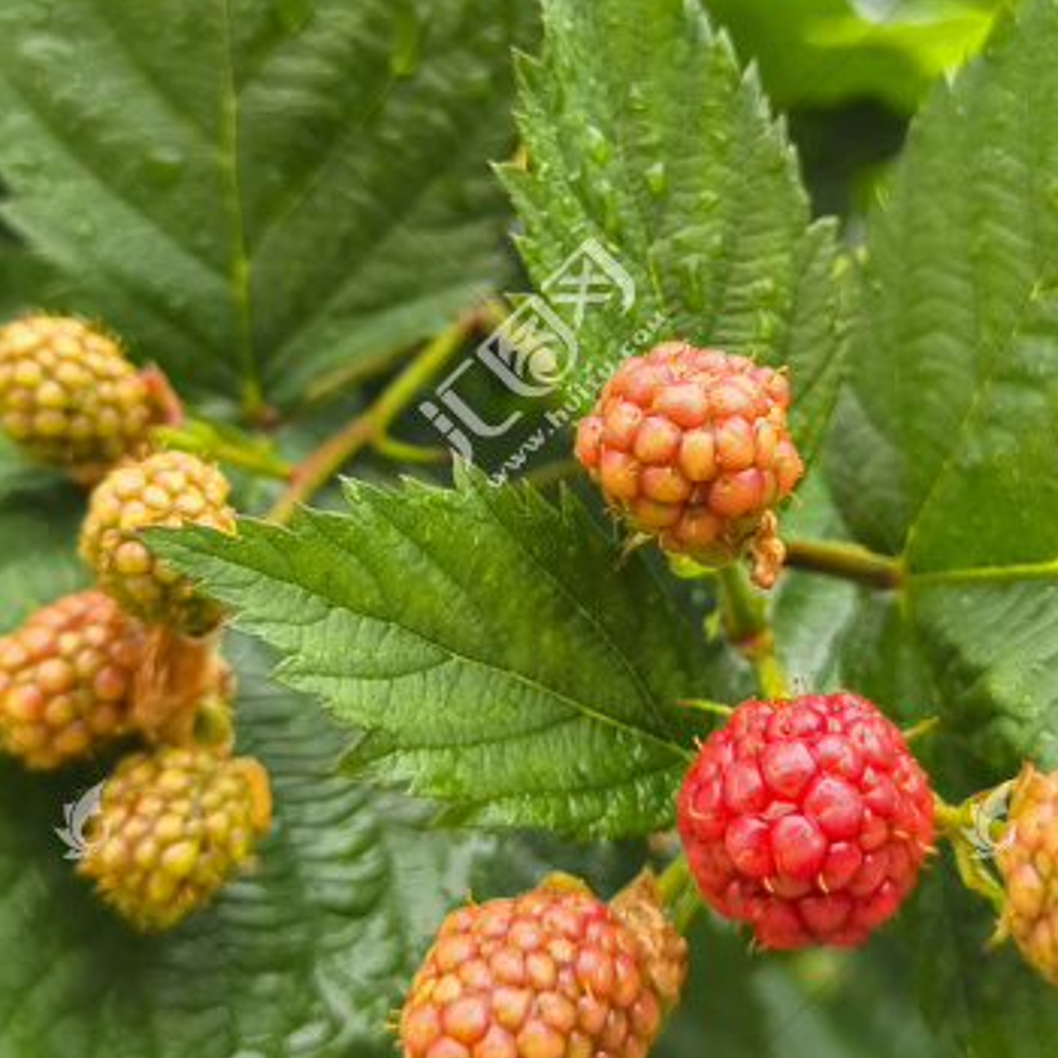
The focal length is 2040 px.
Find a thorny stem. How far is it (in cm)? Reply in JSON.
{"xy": [373, 418], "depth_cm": 13.9}
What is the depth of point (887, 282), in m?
0.130
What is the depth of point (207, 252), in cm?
14.6
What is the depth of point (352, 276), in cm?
14.7
